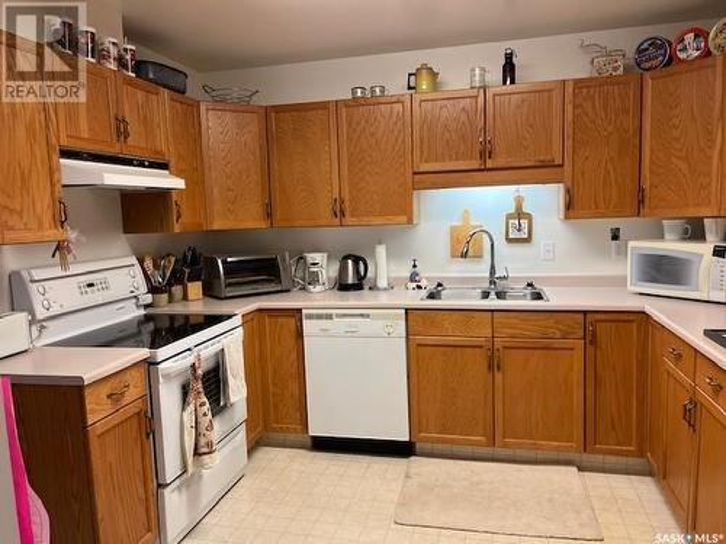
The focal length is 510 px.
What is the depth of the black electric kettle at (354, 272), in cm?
329.9
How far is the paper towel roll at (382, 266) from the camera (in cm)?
326.2
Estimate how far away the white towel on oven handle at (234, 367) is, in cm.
253.7
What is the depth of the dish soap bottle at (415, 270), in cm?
332.0
